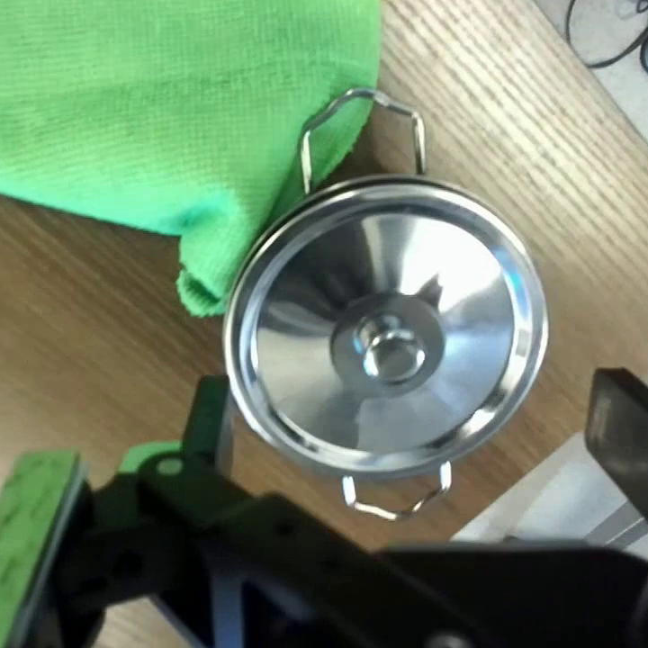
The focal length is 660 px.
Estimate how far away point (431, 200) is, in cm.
17.5
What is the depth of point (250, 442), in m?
0.247
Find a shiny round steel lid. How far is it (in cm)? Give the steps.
Position in the image: (387, 313)
Endpoints: (225, 326), (546, 326)
Span in pixels = 546 - 225 = 321 px
Physical span ~ 9.2 cm
Depth = focal length * physical span / span in pixels = 660 * 9.2 / 321 = 18.9 cm
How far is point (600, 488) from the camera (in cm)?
108.2
